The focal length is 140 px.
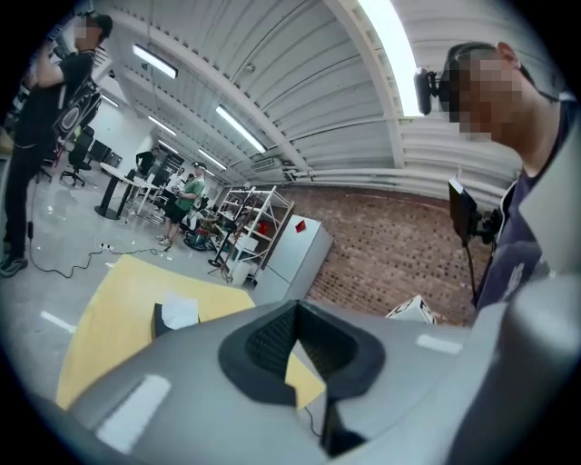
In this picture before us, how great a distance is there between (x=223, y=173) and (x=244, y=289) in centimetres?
528.1

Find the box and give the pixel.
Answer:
(166, 320)

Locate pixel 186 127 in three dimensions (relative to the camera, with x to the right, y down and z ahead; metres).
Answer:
(-3.485, -3.420, 3.162)

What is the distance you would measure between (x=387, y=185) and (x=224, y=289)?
228.2cm

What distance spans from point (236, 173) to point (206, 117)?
2.856 meters

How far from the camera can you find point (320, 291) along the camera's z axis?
1900 mm

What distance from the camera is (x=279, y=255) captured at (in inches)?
73.25

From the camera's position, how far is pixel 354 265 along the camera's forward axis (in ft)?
5.807

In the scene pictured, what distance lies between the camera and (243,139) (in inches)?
118.21

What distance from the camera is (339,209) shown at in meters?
2.268

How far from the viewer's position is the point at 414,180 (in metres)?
1.397

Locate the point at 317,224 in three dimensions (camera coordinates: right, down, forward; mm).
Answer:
(299, -88, 1683)

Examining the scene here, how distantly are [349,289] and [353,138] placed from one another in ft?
7.175

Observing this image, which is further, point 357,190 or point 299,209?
point 299,209

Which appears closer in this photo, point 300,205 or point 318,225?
point 318,225

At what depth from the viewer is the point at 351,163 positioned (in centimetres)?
226.2

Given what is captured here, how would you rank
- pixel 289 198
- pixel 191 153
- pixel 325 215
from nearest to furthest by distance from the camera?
pixel 325 215 < pixel 289 198 < pixel 191 153

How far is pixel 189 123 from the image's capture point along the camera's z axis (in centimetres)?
292.6
